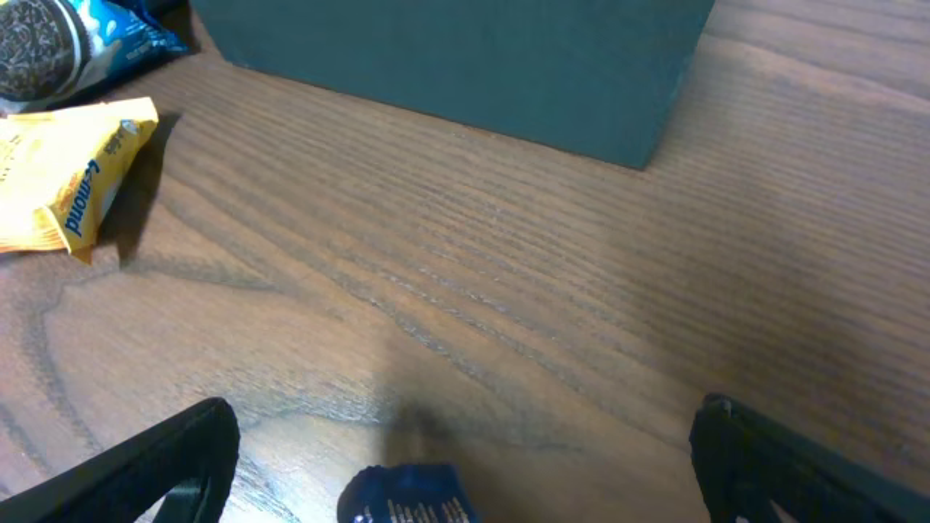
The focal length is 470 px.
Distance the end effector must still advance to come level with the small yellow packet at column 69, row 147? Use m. Approximately 0.105 metres.
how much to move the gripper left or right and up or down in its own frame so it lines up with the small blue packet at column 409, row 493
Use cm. It's 1.3 centimetres left and 3.2 centimetres down in the gripper's frame.
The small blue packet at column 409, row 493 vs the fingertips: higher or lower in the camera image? In the camera image, the small blue packet at column 409, row 493 appears lower than the fingertips.
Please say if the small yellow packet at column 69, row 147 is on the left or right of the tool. That's left.
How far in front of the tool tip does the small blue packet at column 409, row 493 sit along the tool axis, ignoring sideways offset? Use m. 0.011 metres along the approach axis.
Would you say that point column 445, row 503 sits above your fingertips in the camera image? No.
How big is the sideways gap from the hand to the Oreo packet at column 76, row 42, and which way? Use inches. It's 6.6 inches left.
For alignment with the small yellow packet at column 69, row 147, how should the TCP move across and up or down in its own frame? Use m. Move 0.148 metres left and 0.037 metres up.
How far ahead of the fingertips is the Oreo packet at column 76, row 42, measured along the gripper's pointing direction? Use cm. The Oreo packet at column 76, row 42 is 14.9 centimetres ahead.
